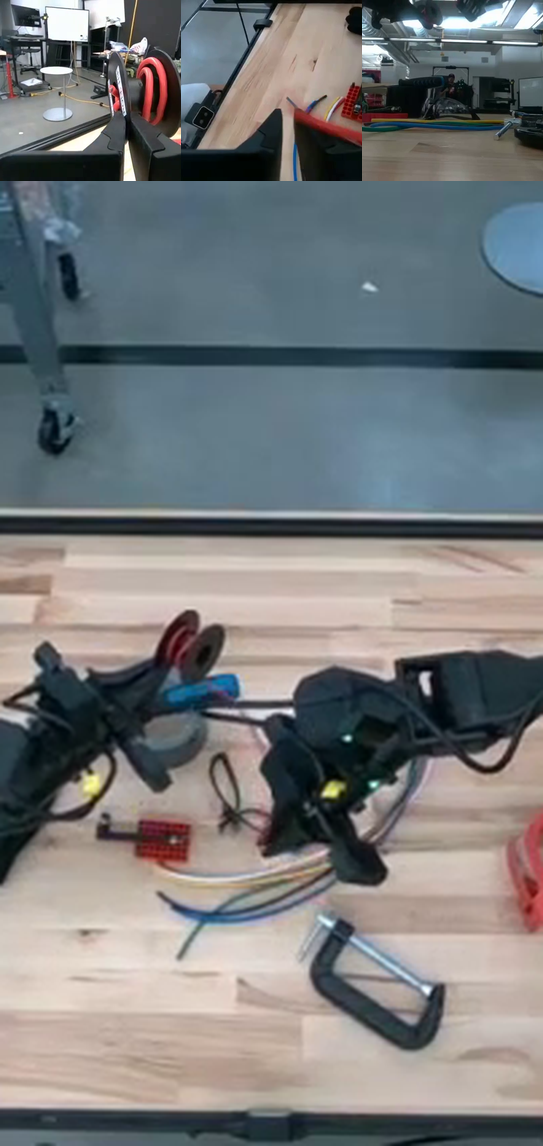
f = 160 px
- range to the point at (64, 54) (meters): 4.8
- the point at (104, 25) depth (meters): 4.2
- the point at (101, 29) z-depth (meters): 4.4
